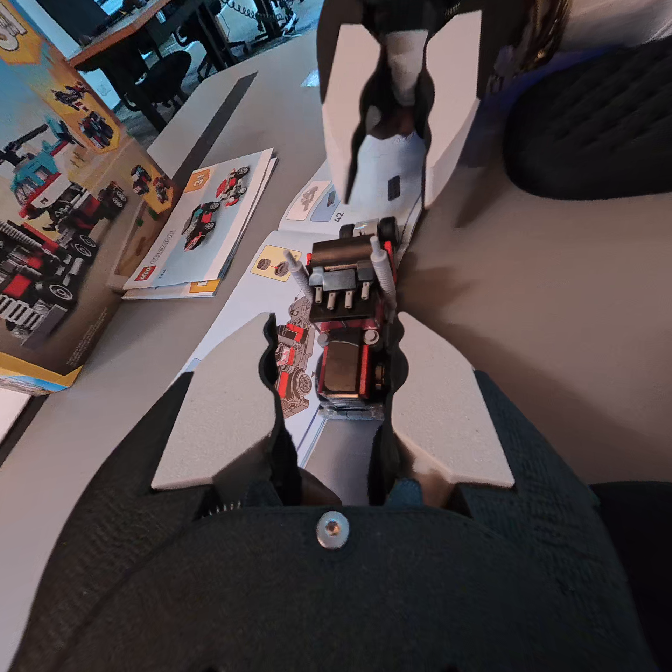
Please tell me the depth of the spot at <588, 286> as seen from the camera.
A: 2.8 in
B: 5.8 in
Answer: B
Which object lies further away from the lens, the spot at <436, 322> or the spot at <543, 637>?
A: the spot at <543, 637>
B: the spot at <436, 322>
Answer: B
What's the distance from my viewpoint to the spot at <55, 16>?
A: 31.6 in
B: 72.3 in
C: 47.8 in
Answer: B
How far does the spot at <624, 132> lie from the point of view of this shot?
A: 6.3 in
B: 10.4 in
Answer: A
